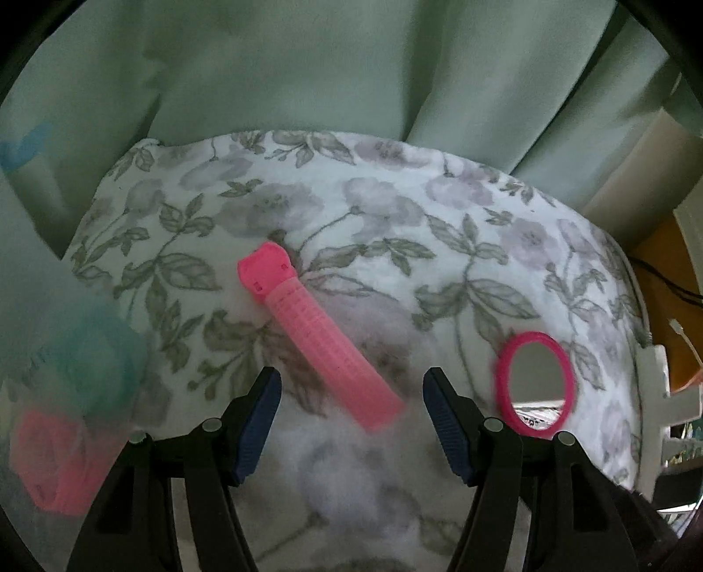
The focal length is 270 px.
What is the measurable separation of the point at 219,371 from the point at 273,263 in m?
0.063

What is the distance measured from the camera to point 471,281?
0.162 m

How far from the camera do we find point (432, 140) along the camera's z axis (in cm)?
19.4

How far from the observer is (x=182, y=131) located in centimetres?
20.5

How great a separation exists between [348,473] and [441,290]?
0.115 m

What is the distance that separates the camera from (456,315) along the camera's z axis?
0.150 meters

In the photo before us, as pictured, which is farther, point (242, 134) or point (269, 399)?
point (242, 134)

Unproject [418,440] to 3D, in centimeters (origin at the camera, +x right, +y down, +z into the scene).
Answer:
(3.4, 6.8, 11.8)

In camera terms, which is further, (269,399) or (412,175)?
(412,175)

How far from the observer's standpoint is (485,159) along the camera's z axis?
200 millimetres

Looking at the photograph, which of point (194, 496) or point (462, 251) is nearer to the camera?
point (194, 496)

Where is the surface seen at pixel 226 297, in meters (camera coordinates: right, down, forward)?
(-0.072, -0.003, 0.145)

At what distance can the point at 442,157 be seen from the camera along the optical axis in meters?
0.205

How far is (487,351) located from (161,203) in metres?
0.268

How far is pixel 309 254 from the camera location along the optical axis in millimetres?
162

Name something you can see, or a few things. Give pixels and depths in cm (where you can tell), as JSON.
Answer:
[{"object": "pink hair clip", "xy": [317, 330], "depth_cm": 11.9}, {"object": "translucent container", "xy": [48, 396]}]

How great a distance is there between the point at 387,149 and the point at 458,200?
0.075 m

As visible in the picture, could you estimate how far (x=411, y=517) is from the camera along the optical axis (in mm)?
99
